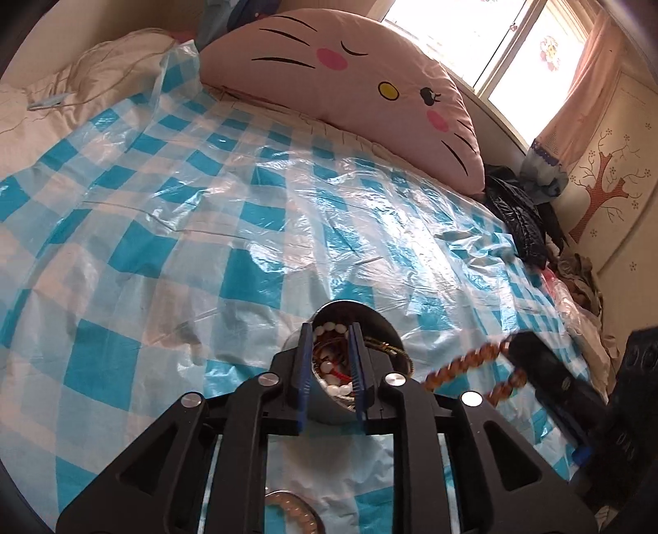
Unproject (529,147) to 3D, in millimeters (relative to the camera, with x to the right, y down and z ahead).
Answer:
(1070, -637, 903)

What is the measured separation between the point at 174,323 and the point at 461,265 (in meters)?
0.529

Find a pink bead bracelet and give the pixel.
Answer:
(294, 514)

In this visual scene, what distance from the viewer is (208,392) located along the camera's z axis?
0.481ft

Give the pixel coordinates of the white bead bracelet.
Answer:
(329, 367)

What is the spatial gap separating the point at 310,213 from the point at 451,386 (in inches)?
11.55

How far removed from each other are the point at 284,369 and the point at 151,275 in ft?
0.536

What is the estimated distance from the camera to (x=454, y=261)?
0.496 m

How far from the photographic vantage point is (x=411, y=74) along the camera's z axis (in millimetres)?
602

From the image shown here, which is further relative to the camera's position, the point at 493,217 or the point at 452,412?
the point at 493,217

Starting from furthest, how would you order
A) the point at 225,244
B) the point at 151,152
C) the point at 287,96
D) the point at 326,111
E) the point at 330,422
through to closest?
the point at 326,111 → the point at 287,96 → the point at 151,152 → the point at 225,244 → the point at 330,422

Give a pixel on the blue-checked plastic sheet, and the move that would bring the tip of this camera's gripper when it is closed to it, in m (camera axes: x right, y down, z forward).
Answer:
(247, 246), offset (-0.079, -0.057, 0.113)

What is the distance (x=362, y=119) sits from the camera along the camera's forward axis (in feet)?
2.193

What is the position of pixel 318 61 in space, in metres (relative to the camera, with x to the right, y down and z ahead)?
(-0.024, -0.580, 0.540)

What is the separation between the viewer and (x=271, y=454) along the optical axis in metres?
0.135

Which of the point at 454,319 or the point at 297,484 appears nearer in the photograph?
the point at 297,484

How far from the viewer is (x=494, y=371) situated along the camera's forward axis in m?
0.261

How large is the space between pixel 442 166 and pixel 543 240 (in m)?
0.597

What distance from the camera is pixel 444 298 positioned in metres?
0.333

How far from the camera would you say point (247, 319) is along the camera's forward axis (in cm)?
20.0

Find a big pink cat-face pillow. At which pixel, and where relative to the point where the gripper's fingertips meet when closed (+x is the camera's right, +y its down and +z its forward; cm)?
[350, 81], offset (6.8, -57.4, 45.9)
